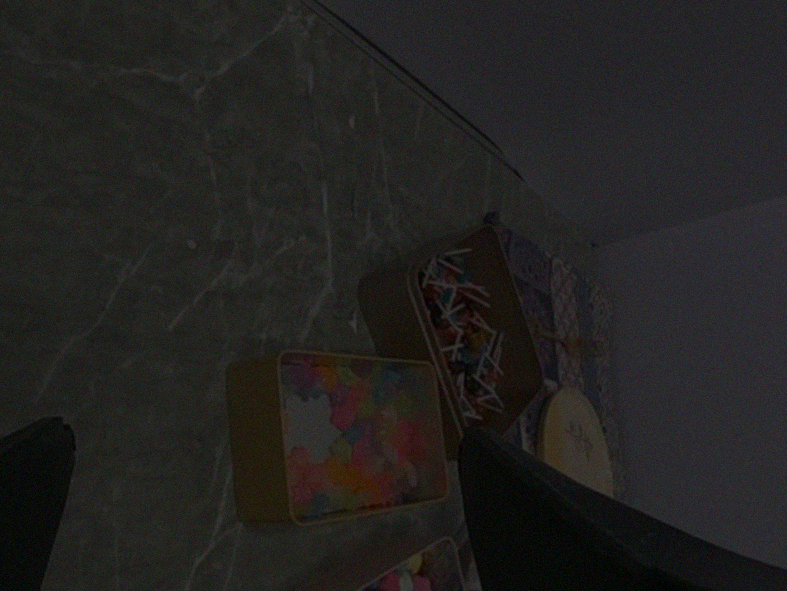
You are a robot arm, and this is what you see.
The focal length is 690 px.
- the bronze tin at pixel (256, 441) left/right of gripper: Left
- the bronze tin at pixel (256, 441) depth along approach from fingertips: 16.5 cm
